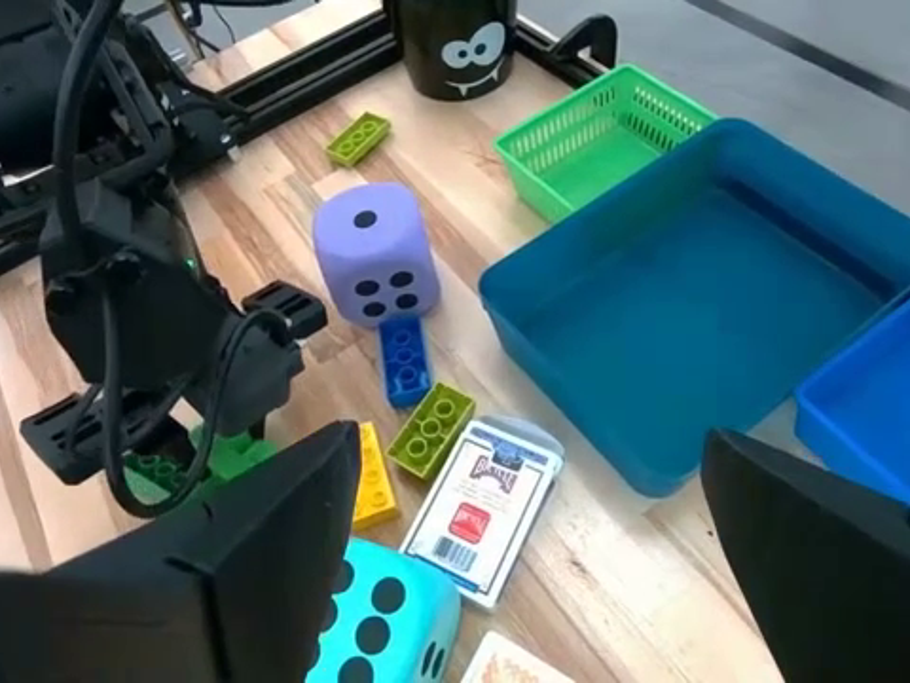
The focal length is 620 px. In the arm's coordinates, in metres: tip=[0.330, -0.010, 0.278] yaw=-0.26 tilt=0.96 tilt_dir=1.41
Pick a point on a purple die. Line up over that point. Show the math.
Purple die: pixel (372, 255)
Going straight down, the gripper lands at: (564, 661)
Error right in the image ≈ -0.110 m
Error up in the image ≈ 0.241 m
Image right, in the arm's axes = (cos(yaw), sin(yaw)) = (cos(-0.26), sin(-0.26)) = (0.966, -0.257)
Image up, in the arm's axes = (-sin(yaw), cos(yaw)) = (0.257, 0.966)
Move = error right × image right + error up × image up = -0.110 × (0.966, -0.257) + 0.241 × (0.257, 0.966) = (-0.044, 0.261) m
New position = tip + move = (0.330, -0.010) + (-0.044, 0.261) = (0.286, 0.251) m
Length of the move = √((-0.044)² + 0.261²) = 0.265 m
Lined up before the move (within 0.02 m)? 0.265 ≥ 0.02, so no
